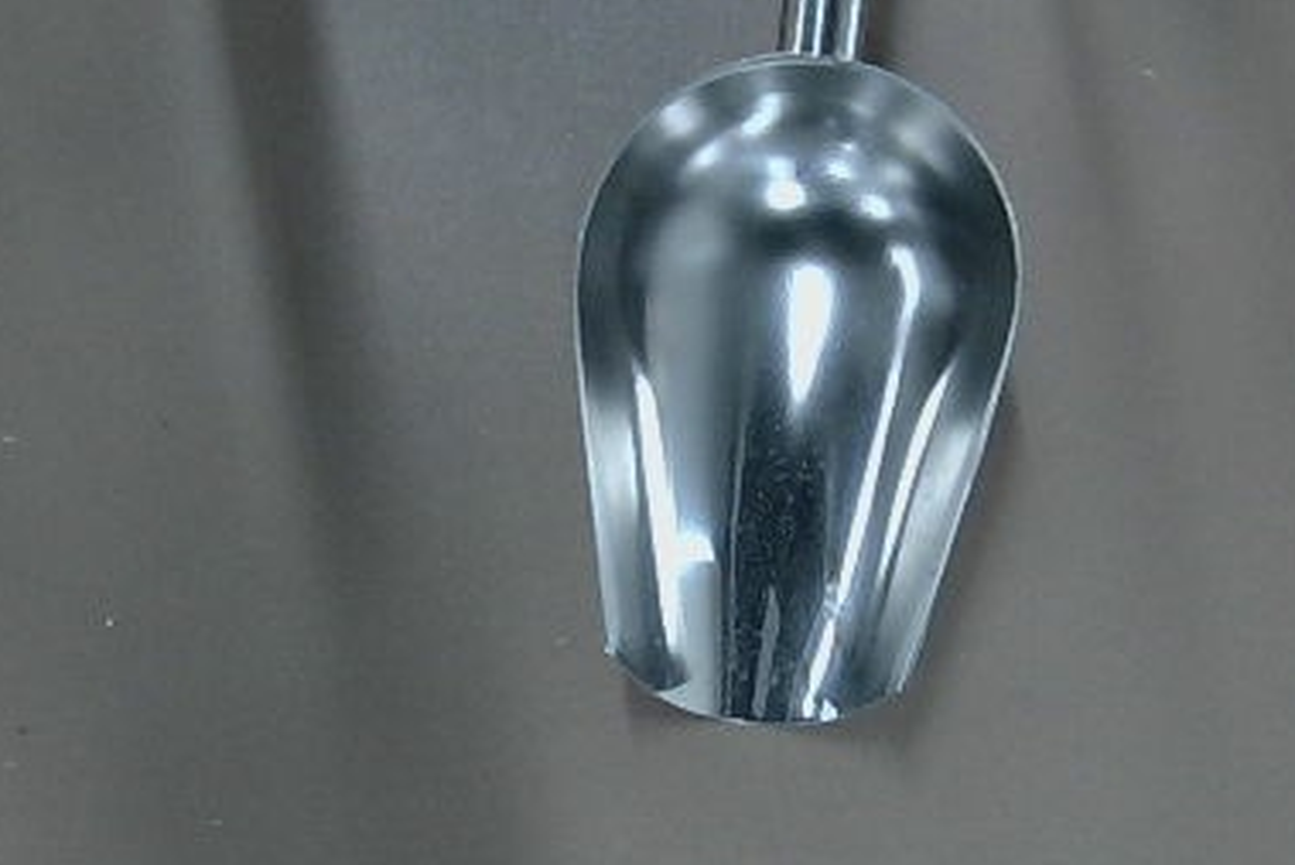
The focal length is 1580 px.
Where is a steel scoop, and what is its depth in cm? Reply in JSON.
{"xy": [794, 425], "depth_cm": 35.3}
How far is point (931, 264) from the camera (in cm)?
34.8
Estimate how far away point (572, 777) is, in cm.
37.8
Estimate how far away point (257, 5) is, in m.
0.40
